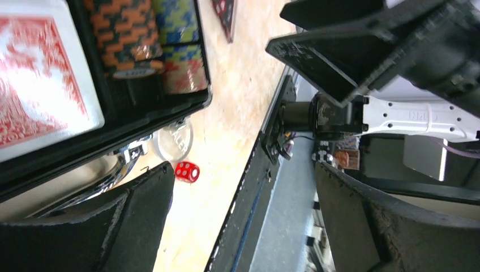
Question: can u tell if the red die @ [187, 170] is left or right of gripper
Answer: left

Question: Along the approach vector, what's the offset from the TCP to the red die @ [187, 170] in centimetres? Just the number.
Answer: 5

